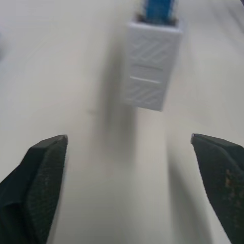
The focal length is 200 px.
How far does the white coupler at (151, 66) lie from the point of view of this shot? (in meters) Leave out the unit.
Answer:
0.090
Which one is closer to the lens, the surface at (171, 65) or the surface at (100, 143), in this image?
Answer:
surface at (171, 65)
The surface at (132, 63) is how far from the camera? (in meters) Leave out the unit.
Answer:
0.091
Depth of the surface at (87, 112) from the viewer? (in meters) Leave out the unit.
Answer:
0.148
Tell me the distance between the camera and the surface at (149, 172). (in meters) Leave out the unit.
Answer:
0.119
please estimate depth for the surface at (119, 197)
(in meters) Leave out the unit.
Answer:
0.109
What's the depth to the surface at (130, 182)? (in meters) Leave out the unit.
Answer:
0.115
